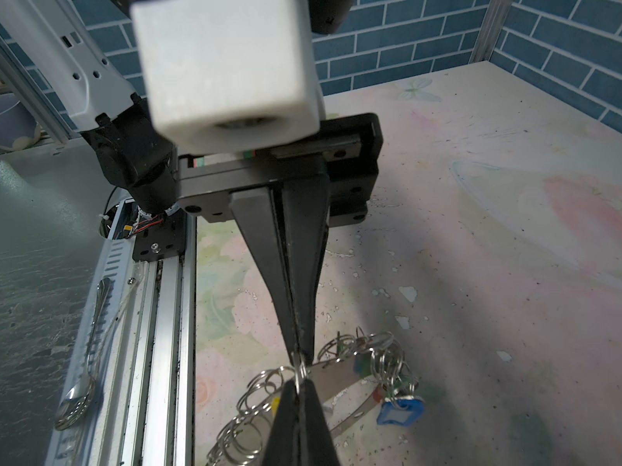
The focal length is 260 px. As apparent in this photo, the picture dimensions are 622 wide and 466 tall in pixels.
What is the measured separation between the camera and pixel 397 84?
634 mm

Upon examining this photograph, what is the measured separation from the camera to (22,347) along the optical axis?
0.282 m

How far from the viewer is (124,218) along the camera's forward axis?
405 millimetres

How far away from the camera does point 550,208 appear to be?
1.244ft

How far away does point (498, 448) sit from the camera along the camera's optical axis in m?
0.221

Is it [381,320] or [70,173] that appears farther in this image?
[70,173]

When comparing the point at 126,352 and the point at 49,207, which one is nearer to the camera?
the point at 126,352

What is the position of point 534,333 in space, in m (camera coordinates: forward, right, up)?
(0.278, 0.226, -0.096)

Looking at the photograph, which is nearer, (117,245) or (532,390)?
(532,390)

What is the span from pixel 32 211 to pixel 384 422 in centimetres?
60.9

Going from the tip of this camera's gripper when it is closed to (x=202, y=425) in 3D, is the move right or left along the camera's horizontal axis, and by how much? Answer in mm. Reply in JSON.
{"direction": "left", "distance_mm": 97}

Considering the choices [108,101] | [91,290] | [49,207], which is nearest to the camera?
[108,101]

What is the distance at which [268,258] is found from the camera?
0.105 meters

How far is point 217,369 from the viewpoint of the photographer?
0.869 feet

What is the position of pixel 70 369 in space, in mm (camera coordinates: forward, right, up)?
(266, -264, -140)

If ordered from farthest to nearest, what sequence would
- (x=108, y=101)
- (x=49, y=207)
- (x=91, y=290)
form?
(x=49, y=207) → (x=91, y=290) → (x=108, y=101)

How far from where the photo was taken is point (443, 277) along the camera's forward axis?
1.050 feet

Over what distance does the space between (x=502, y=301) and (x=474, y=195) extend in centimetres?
16.1

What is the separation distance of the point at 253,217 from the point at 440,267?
289 mm

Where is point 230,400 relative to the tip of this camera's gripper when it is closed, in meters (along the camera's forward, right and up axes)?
(0.155, -0.072, -0.100)

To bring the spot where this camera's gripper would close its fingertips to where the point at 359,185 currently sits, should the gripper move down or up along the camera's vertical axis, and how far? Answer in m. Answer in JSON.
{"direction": "up", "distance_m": 0.075}

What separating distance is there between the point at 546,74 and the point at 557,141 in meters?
0.223

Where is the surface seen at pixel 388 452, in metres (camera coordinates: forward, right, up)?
(0.220, 0.065, -0.174)

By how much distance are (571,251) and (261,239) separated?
1.327 feet

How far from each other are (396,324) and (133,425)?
27.9 centimetres

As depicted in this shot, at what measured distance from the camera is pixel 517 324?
11.20 inches

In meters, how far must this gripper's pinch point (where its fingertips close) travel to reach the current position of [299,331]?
0.021
